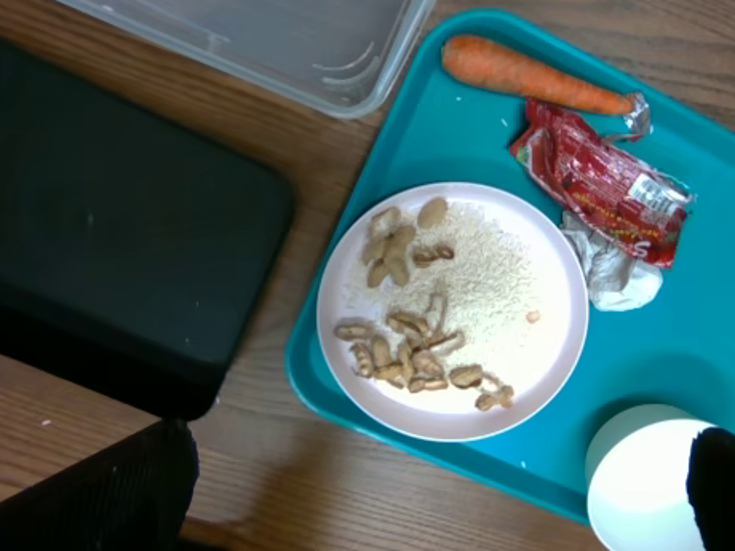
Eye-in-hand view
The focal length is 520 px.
If this photo were printed on thin paper and viewed from the printed side, on which side would the carrot be: right or left? Answer: Right.
Would a right-to-left scan of this photo reach the red wrapper before the carrot? Answer: Yes.
Scanning sideways across the image, starting from which edge, left or right, would the red wrapper turn up later? Answer: Left.
